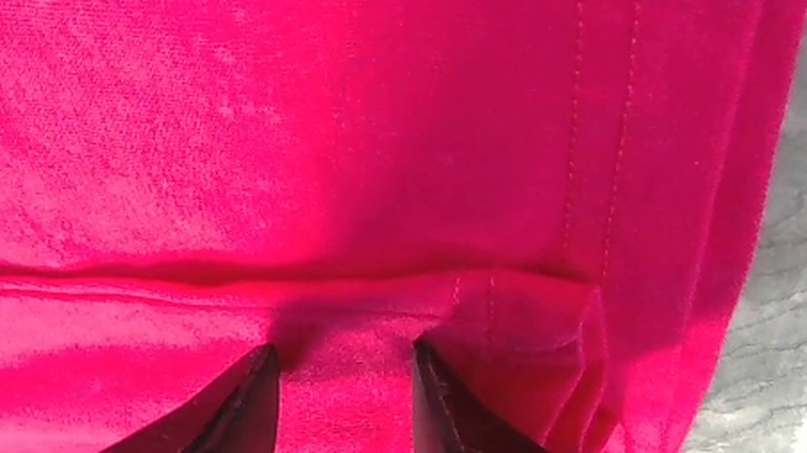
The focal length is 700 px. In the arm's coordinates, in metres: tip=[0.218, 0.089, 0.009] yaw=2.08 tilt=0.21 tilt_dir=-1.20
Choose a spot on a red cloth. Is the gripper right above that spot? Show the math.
Red cloth: pixel (136, 116)
Going straight down, the gripper lands at: (342, 361)
Gap right in the picture ≈ -0.031 m
Gap up in the picture ≈ 0.060 m
Picture right, in the arm's axes = (cos(yaw), sin(yaw)) = (cos(2.08), sin(2.08)) = (-0.487, 0.873)
Picture up, in the arm's axes = (-sin(yaw), cos(yaw)) = (-0.873, -0.487)
Move = gap right × picture right + gap up × picture up = -0.031 × (-0.487, 0.873) + 0.060 × (-0.873, -0.487) = (-0.037, -0.056) m
Target = tip + move = (0.218, 0.089) + (-0.037, -0.056) = (0.181, 0.033) m
Length of the move = √((-0.037)² + (-0.056)²) = 0.067 m
Lined up (within 0.02 m)? 0.067 ≥ 0.02, so no
